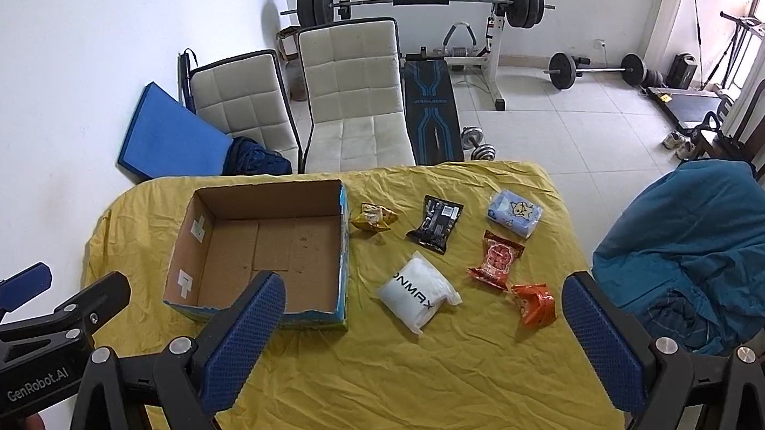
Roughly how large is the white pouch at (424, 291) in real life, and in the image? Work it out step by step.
Real span ~ 10.8 cm
Opposite edges: (396, 318), (442, 274)
Span in pixels = sqrt((442 - 396)**2 + (318 - 274)**2) = 64 px
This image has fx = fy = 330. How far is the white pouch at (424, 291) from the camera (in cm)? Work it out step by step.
Distance = focal length * real span / span in pixels = 330 * 10.8 / 64 = 55.7 cm
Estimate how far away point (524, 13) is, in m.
1.779
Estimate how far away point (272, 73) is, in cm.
107.1
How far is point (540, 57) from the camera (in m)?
2.502
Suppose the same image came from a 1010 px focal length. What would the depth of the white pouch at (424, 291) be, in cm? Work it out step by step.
Distance = focal length * real span / span in pixels = 1010 * 10.8 / 64 = 170.4 cm
